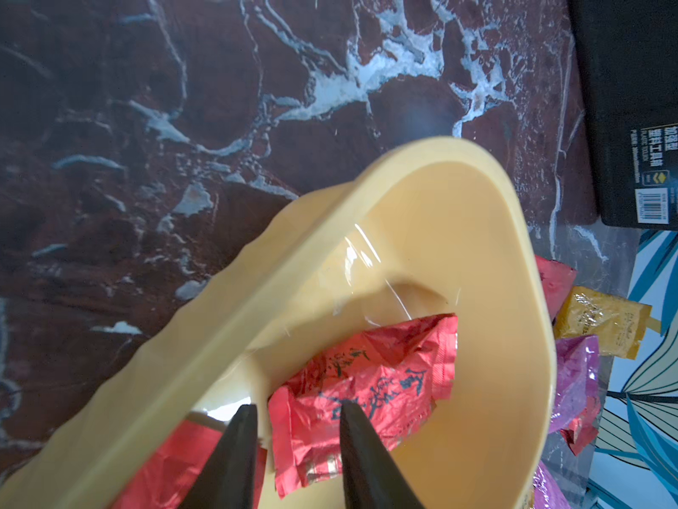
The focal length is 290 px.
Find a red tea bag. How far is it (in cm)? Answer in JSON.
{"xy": [390, 370], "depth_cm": 12.3}
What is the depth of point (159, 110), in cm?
9.7
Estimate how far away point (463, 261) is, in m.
0.121
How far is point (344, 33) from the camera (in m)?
0.129
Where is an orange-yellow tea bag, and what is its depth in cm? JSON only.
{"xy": [599, 313], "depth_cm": 26.3}
